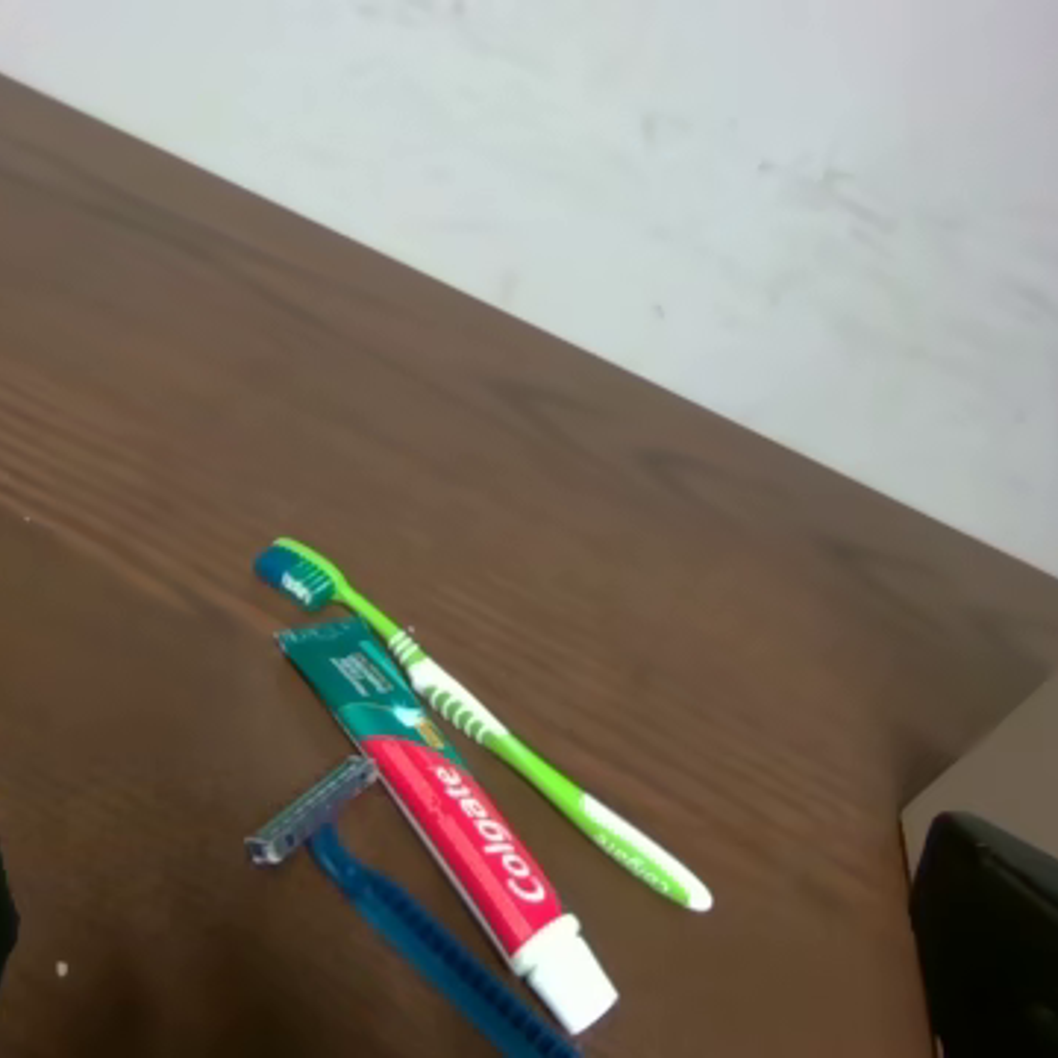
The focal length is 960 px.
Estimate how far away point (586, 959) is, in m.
0.248
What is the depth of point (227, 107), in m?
0.570
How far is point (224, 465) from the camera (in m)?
0.377
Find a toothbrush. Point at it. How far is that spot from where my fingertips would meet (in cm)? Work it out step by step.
Where the fingertips would meet: pixel (430, 870), depth ≈ 9.5 cm
Toothbrush: pixel (292, 562), depth ≈ 33.3 cm
Ahead = object depth - fingertip depth = 33.3 - 9.5 = 23.8 cm
Right of the fingertips ≈ -5.1 cm
Down from the fingertips ≈ -2.3 cm
Total distance = √(ahead² + right² + down²) = √(23.8² + (-5.1)² + (-2.3)²) = 24.4 cm
